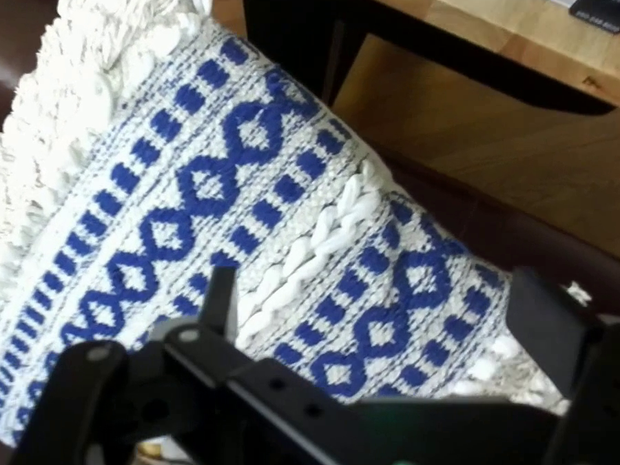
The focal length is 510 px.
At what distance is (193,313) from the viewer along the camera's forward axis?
332 mm

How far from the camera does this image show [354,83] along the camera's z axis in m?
1.119

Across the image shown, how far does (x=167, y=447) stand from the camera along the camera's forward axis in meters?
0.391

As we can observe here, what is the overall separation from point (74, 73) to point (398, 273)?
243 mm

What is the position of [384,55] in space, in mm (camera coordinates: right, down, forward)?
(163, -394, 1136)

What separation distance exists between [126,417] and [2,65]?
41.0cm

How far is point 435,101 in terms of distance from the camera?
1.124 m

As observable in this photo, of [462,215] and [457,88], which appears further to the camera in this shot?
[457,88]

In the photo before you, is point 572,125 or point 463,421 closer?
point 463,421

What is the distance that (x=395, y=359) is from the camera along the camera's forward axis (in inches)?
13.30

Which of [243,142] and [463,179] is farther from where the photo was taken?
[463,179]

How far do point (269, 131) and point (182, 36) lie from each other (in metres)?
0.077

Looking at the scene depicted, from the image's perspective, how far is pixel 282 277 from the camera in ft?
1.046

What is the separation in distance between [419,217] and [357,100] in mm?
817

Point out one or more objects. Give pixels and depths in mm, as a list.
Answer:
- raised braid (311, 255): 321 mm

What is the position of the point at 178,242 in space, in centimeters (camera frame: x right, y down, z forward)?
(-8.4, 0.6, 31.9)

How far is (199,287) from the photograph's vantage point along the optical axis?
327 mm

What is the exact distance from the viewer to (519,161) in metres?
1.110
